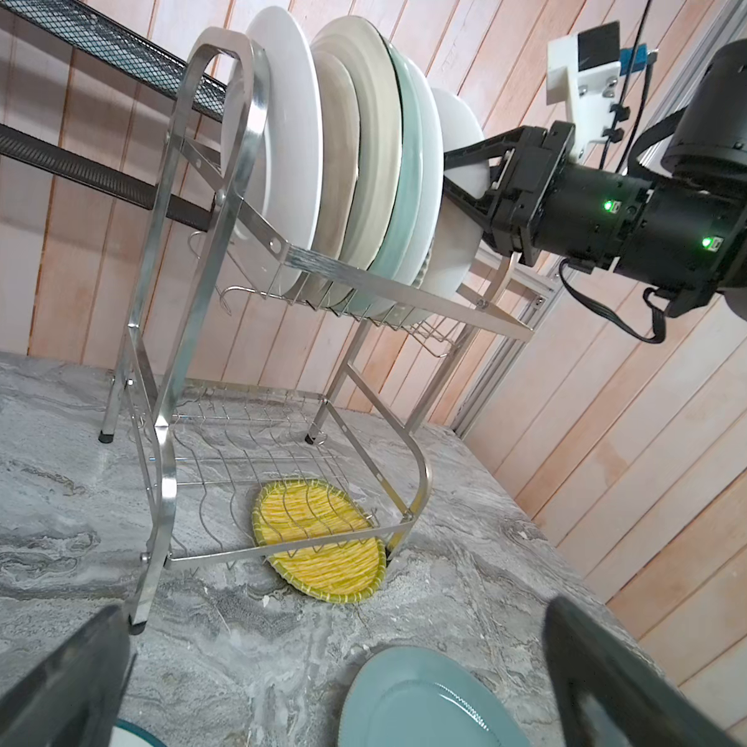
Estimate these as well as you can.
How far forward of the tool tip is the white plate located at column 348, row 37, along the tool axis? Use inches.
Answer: 11.4
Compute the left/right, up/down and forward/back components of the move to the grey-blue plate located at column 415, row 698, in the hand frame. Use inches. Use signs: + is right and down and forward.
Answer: 3.3, 14.0, 7.0
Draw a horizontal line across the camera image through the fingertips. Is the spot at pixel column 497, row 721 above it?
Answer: no
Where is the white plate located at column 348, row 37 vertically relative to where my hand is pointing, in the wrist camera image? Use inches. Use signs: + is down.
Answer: -6.2
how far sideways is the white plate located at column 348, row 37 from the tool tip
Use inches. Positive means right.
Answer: 0.6
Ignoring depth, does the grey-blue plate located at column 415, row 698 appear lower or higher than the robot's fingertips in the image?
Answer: lower
